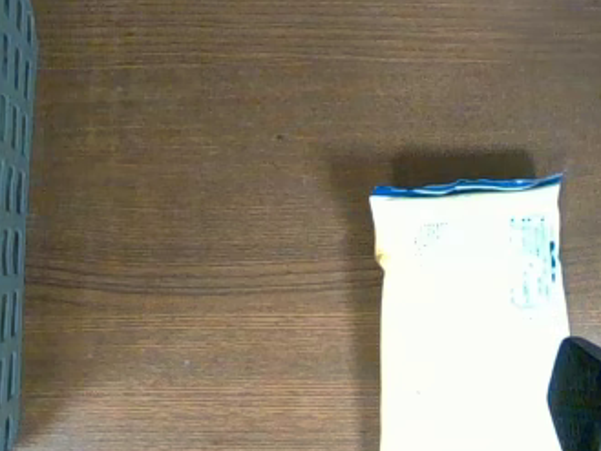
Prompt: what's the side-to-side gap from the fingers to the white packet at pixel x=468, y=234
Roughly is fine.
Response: 5 in to the right or so.

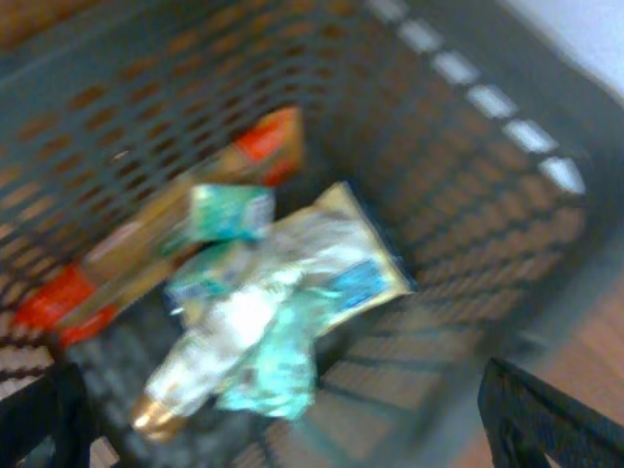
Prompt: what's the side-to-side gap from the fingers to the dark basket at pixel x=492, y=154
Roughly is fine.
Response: 6 in to the right or so.

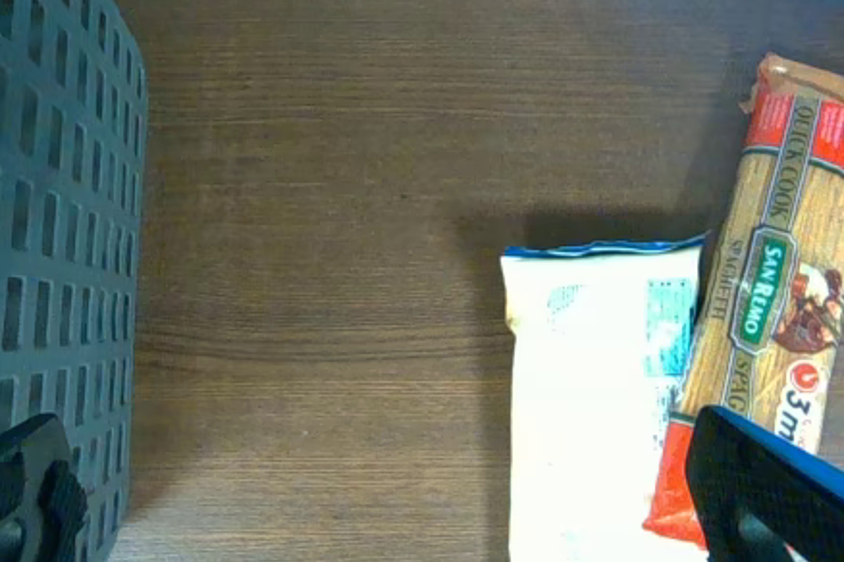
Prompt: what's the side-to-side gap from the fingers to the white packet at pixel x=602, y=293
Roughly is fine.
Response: 5 in to the right or so.

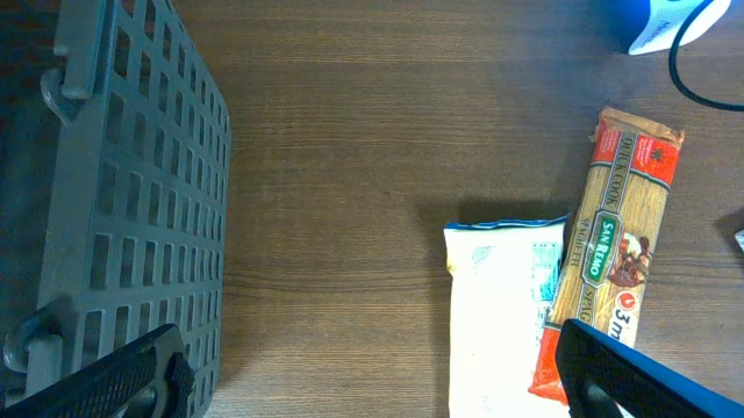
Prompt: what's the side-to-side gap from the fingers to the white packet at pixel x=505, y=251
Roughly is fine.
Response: 5 in to the right or so.

